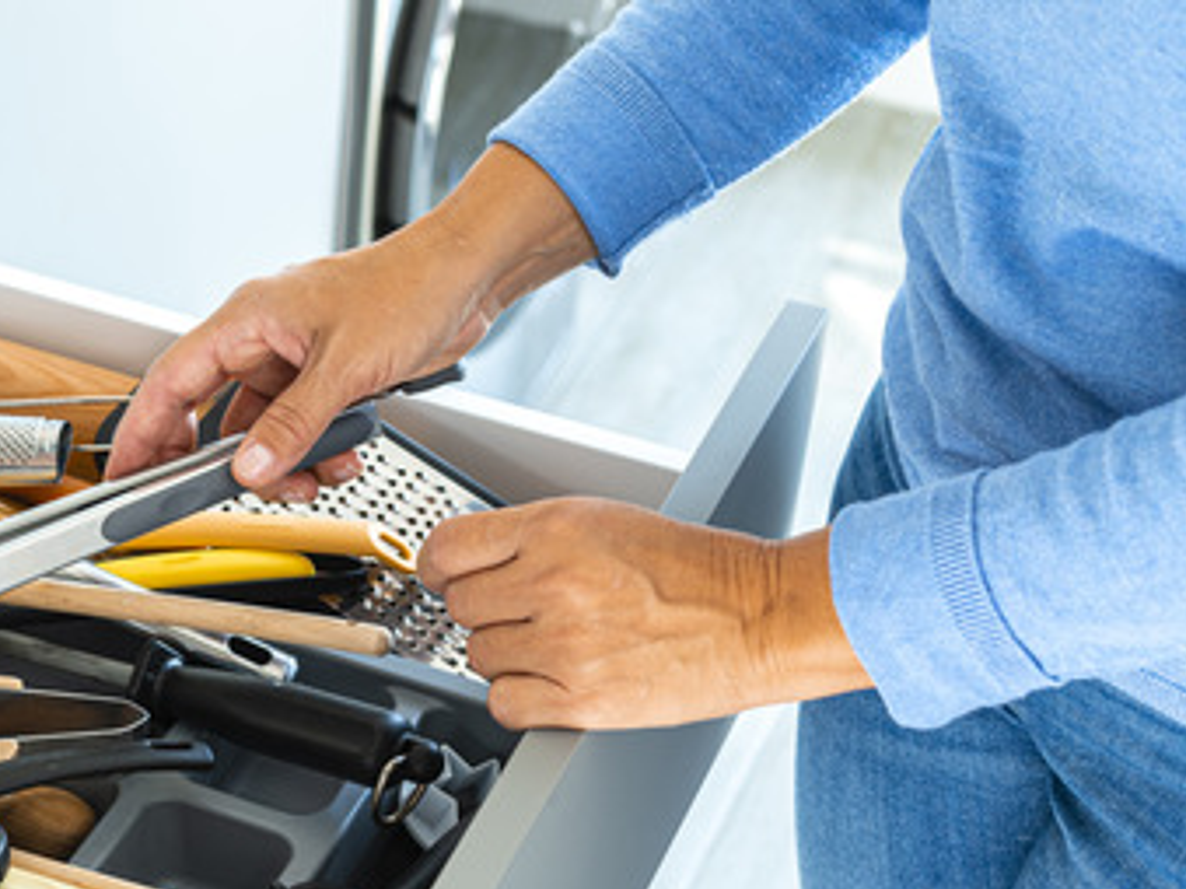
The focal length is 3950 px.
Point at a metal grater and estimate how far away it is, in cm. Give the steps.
Location: (411, 516)
Edges: (369, 442), (442, 670)
Apparent size = √((442 − 369)² + (670 − 442)²) = 239 px
Actual size ≈ 9.3 cm
Depth = focal length × actual size / apparent size = 3950 × 9.3 / 239 = 153.7 cm
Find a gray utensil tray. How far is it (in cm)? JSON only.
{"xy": [131, 834], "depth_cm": 142.5}
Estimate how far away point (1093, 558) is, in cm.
123.9
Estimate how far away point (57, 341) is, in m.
1.611
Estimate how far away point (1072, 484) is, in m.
1.245
